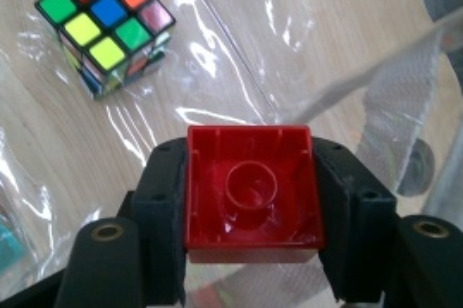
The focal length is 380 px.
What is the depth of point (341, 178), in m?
0.079
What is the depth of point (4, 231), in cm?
22.2
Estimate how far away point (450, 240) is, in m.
0.064
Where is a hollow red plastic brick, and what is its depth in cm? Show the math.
Location: (253, 222)
Opposite edges: (253, 128), (253, 262)
Apparent size = 262 - 128 = 134 px
Real size ≈ 3.4 cm
Distance = focal length × real size / apparent size = 380 × 3.4 / 134 = 9.6 cm
